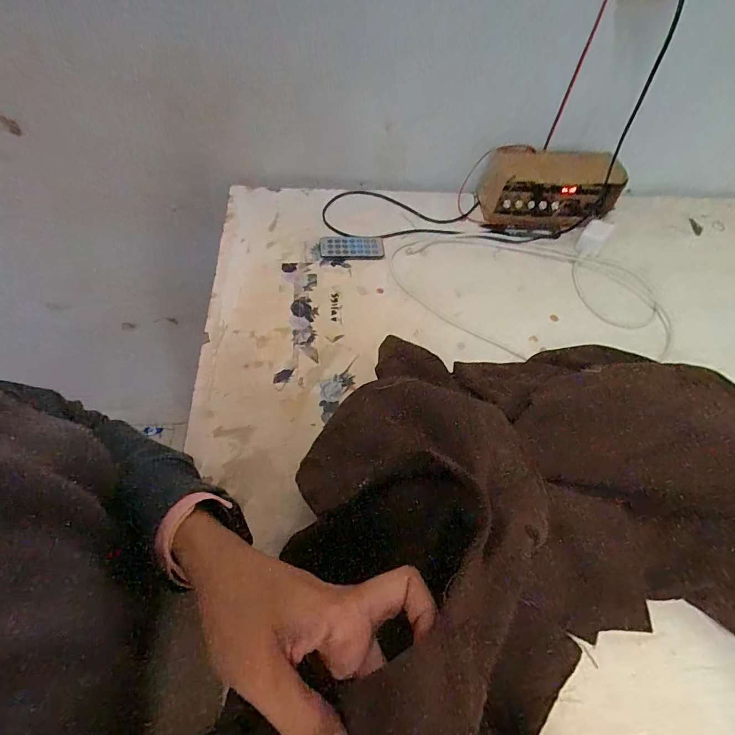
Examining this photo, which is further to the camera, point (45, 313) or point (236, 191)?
point (45, 313)

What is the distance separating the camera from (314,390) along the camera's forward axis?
45.0cm

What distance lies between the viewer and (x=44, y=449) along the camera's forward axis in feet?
0.87

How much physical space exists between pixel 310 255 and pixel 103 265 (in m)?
0.47

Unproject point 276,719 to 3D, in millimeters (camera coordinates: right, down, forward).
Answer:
(-41, 158, 191)

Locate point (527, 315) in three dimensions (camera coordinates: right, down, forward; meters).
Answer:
(0.200, -0.066, 0.531)

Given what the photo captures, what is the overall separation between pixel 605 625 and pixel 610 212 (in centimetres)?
54.6

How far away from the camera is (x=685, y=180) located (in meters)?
0.67

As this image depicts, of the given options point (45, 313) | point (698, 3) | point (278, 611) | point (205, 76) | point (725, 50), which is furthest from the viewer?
point (45, 313)

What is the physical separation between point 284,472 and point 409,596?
20.4 cm

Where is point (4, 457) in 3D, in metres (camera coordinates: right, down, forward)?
(-0.217, 0.054, 0.253)

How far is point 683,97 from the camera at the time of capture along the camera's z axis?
0.56m

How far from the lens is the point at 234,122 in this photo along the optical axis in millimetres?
465

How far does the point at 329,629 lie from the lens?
198 millimetres

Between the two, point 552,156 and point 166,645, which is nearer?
point 166,645

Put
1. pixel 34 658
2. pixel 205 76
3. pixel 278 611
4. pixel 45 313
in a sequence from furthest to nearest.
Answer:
1. pixel 45 313
2. pixel 205 76
3. pixel 34 658
4. pixel 278 611

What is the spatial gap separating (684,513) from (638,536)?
4.5 cm

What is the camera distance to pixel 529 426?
367mm

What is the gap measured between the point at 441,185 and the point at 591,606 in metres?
0.63

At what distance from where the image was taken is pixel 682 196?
67.8cm

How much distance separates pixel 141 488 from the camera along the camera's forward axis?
295 millimetres

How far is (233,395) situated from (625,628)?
0.40 metres

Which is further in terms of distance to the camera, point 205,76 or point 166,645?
point 205,76
